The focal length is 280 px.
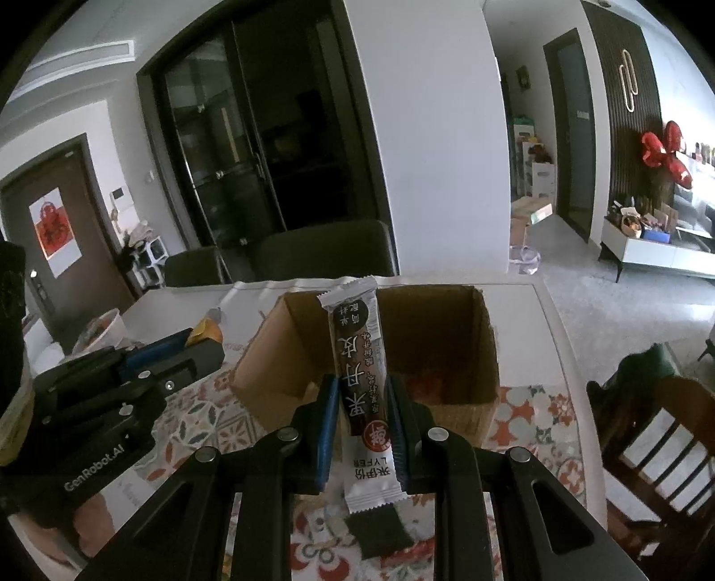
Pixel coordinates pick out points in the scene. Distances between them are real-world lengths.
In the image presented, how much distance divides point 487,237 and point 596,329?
899 millimetres

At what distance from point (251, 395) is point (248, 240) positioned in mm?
1780

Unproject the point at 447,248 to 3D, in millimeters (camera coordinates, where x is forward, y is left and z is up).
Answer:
(1345, -437, 302)

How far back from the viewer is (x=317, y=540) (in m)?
0.210

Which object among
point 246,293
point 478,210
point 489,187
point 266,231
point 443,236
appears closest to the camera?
point 246,293

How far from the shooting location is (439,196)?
1.189m

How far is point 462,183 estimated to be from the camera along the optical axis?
1122 millimetres

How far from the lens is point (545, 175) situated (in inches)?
95.48

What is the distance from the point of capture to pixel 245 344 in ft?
1.722

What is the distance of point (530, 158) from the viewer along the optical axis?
2.599 metres

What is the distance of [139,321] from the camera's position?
0.749m

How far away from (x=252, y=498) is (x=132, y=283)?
8.436 ft

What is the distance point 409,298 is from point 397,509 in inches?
9.23

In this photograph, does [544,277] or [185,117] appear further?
[544,277]

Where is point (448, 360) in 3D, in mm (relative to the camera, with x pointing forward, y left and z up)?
(342, -113, -69)

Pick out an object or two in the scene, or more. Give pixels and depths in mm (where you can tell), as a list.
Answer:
- long brown-and-white fruit-leather bar [360, 367]: 113 mm
- box [425, 385]: 340 mm
- wooden chair [662, 447]
- dark packet [380, 532]: 205 mm

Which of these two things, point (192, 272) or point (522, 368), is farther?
point (192, 272)

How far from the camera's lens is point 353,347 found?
116 mm
